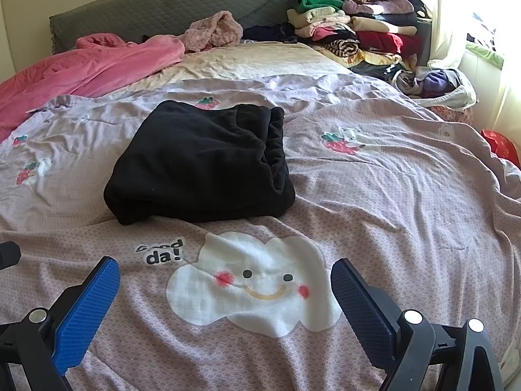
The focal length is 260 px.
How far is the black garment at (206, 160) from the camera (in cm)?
27.2
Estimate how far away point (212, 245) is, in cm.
23.0
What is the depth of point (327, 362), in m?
0.14
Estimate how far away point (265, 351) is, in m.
0.16
